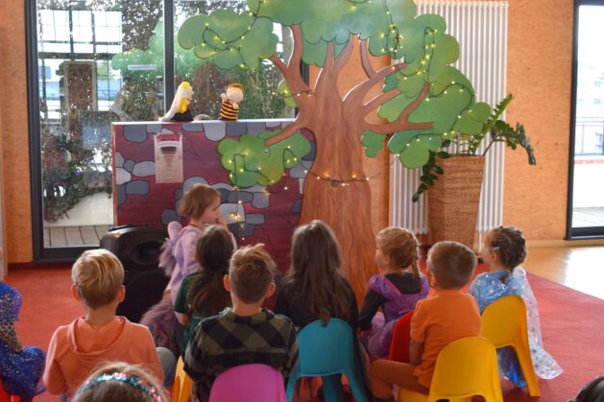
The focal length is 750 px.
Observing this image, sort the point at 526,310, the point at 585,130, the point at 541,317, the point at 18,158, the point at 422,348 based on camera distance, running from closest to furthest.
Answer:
the point at 422,348 → the point at 526,310 → the point at 541,317 → the point at 18,158 → the point at 585,130

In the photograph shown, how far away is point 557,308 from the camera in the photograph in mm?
5143

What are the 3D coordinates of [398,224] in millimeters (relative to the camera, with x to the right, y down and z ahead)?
(846, 200, 6734)

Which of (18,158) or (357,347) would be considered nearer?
(357,347)

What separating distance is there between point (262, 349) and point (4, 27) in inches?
173

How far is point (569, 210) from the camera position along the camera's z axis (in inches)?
284

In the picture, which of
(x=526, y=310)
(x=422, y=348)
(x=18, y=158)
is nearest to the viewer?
(x=422, y=348)

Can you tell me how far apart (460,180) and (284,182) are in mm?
1715

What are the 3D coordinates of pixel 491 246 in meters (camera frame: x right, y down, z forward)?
(0.86, 0.20, 3.52)

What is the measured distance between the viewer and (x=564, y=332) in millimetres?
4661

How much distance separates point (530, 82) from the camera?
6.92 metres

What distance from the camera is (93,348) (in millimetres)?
2535

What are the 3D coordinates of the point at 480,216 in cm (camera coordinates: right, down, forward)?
(162, 13, 694)

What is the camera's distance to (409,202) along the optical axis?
6.79 metres

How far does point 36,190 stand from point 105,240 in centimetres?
205

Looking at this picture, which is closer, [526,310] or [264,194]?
[526,310]

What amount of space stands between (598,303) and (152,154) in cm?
319

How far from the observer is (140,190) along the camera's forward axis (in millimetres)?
5003

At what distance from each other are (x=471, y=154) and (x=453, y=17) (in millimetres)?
1221

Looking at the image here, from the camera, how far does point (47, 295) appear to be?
5247 mm

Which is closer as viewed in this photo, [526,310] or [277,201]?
[526,310]

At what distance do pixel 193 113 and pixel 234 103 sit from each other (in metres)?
1.11

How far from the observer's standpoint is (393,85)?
13.5 ft
